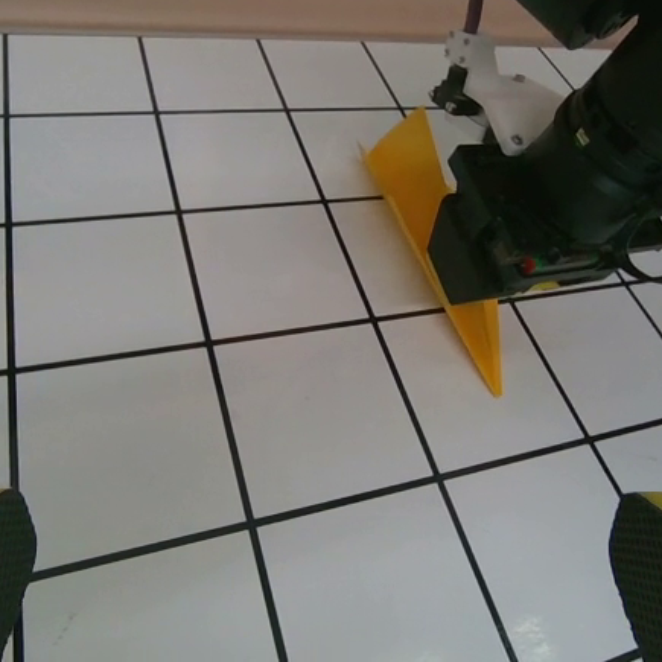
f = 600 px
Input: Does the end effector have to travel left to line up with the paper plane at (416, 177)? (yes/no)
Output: no
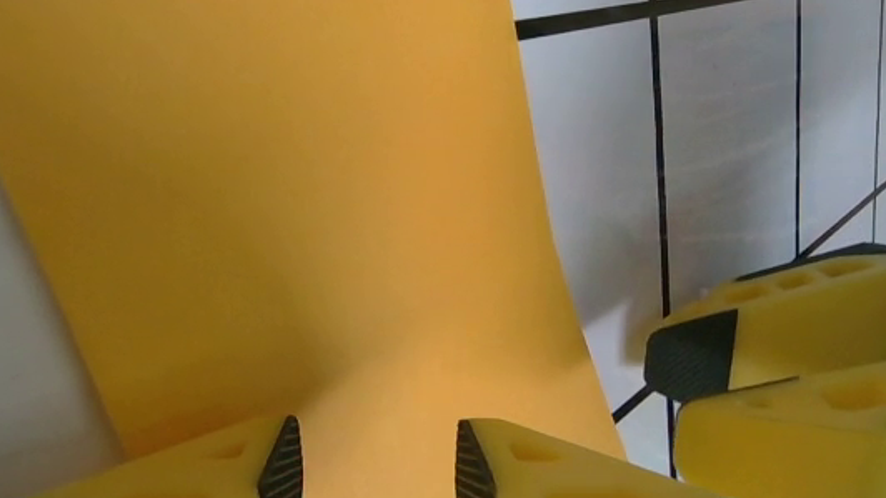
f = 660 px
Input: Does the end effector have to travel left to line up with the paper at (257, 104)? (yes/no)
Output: yes
